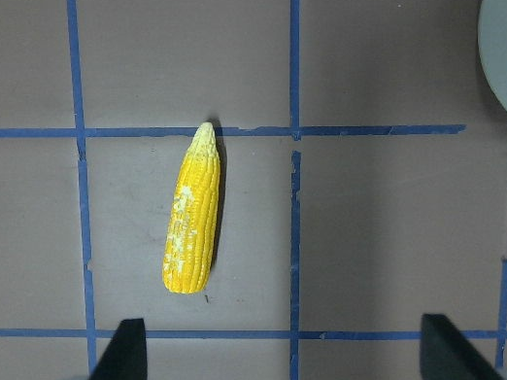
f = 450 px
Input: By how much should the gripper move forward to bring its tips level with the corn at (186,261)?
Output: 304 millimetres
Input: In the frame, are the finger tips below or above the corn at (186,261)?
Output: below
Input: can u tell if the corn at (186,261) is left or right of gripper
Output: left
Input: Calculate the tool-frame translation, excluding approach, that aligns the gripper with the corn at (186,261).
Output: left: 75 millimetres, then down: 78 millimetres
